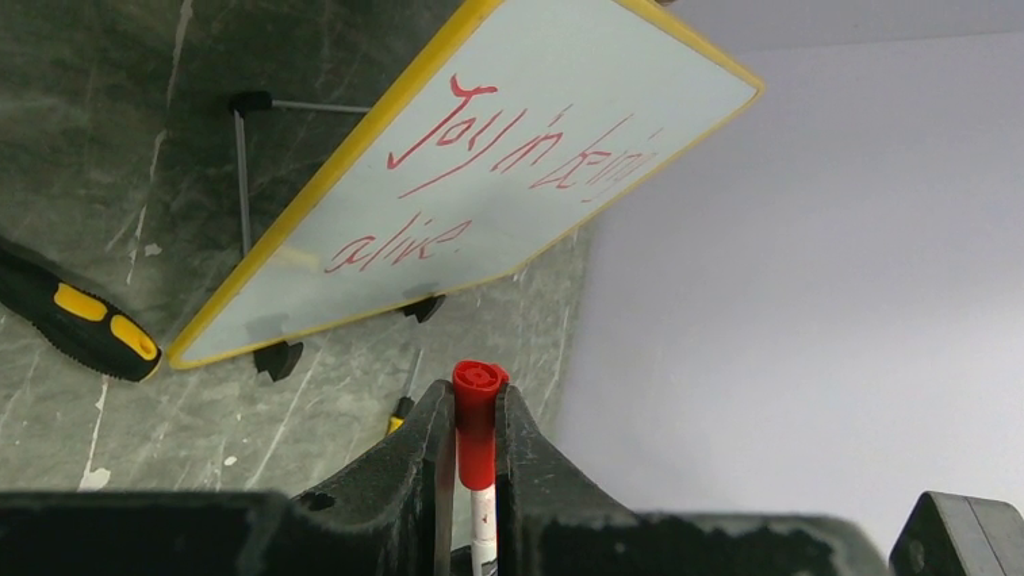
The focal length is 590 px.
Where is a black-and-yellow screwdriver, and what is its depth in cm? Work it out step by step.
Pixel: (84, 325)
Endpoints: (28, 321), (55, 276)
Size in pixels = sqrt((55 - 28)**2 + (321 - 276)**2) = 52 px
Actual size ~ 2.3 cm
Distance from the camera = focal length * actual size / size in pixels = 590 * 2.3 / 52 = 26.1 cm
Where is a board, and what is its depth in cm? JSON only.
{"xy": [553, 95], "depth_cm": 23.7}
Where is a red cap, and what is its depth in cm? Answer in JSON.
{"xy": [478, 377], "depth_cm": 13.5}
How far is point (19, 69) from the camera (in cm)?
25.1
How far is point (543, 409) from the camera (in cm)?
77.2
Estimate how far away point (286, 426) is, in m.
0.409
